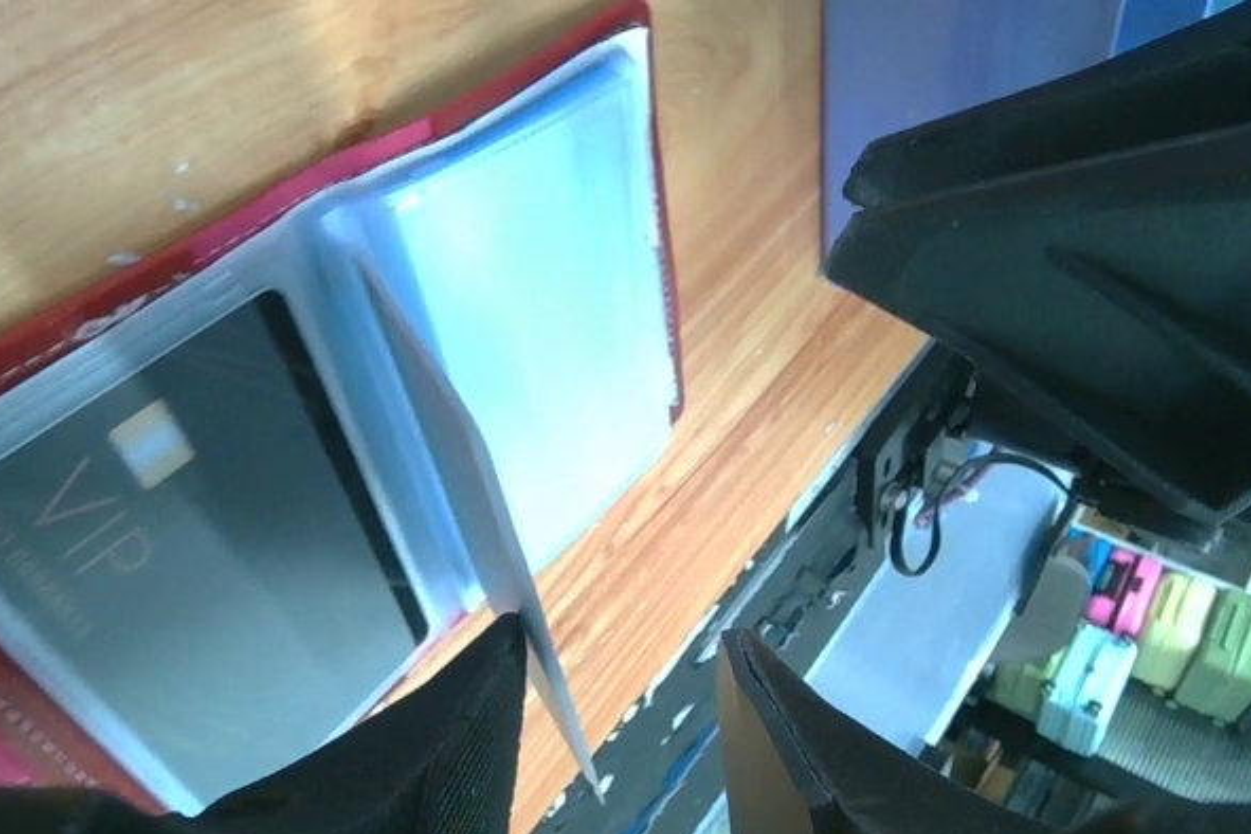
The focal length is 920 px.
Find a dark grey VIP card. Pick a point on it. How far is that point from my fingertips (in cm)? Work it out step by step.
Where the fingertips would meet: at (624, 632), depth: about 14.9 cm
Dark grey VIP card: at (172, 530), depth: about 13.5 cm
Forward = object depth - fingertip depth = 13.5 - 14.9 = -1.4 cm
Right of the fingertips: about -6.7 cm
Down from the fingertips: about -1.7 cm
Total distance = sqrt(forward^2 + right^2 + down^2) = sqrt((-1.4)^2 + (-6.7)^2 + (-1.7)^2) = 7.1 cm
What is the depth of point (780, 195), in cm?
24.8
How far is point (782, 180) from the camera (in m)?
0.245
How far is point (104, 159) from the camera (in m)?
0.115
